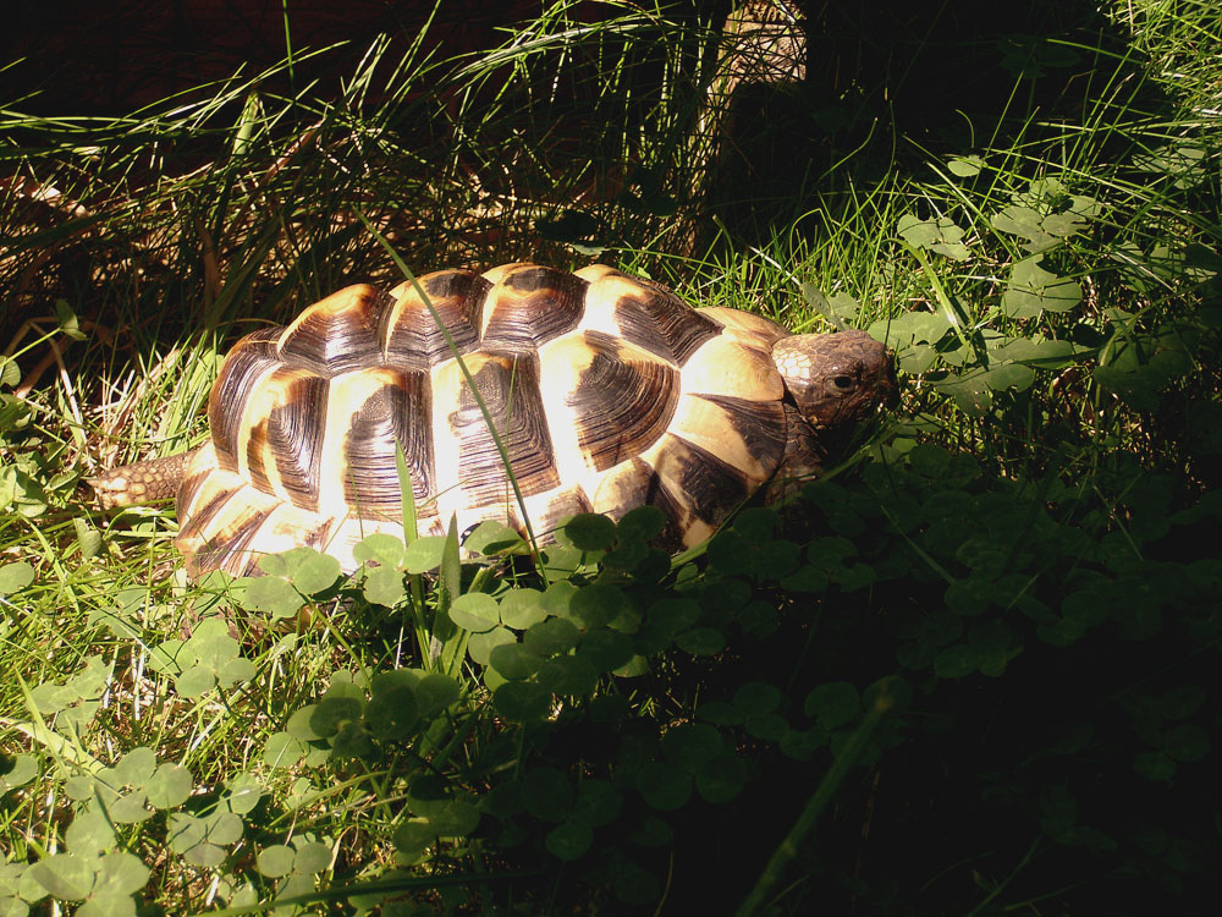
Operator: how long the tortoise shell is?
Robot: I'd say 175mm.
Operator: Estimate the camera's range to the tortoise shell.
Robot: Estimated at 316mm.
